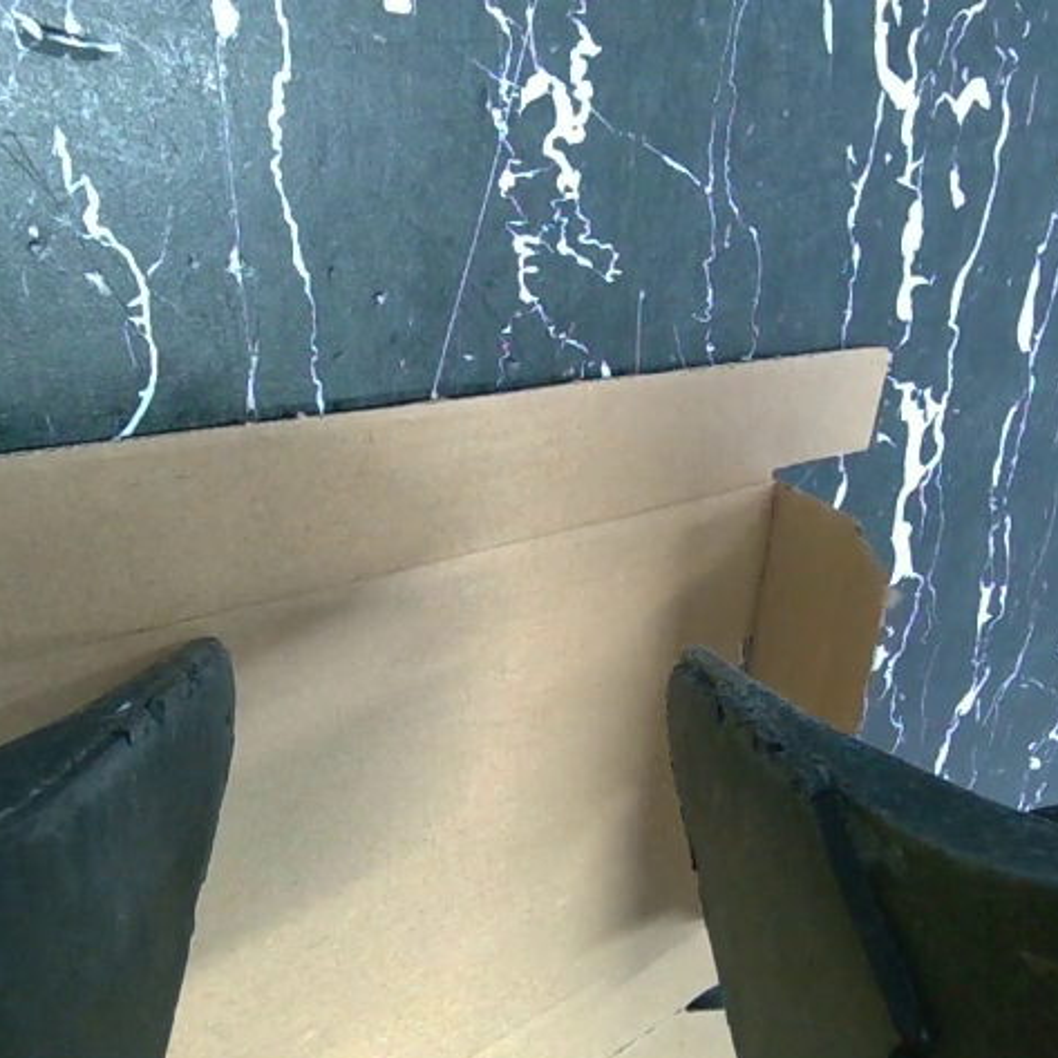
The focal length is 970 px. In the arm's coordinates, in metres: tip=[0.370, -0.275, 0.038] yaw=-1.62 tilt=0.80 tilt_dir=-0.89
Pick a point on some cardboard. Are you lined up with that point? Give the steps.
Cardboard: pixel (452, 564)
Going straight down, the gripper lands at: (365, 611)
Offset right in the image ≈ 0.018 m
Offset up in the image ≈ 0.004 m
Image right, in the arm's axes = (cos(yaw), sin(yaw)) = (cos(-1.62), sin(-1.62)) = (-0.049, -0.999)
Image up, in the arm's axes = (-sin(yaw), cos(yaw)) = (0.999, -0.049)
Move = offset right * image right + offset up * image up = 0.018 * (-0.049, -0.999) + 0.004 * (0.999, -0.049) = (0.003, -0.018) m
New position = tip + move = (0.370, -0.275) + (0.003, -0.018) = (0.373, -0.293) m
Distance to move = sqrt(0.003^2 + (-0.018)^2) = 0.018 m
Lined up (within 0.02 m)? 0.018 < 0.02, so yes
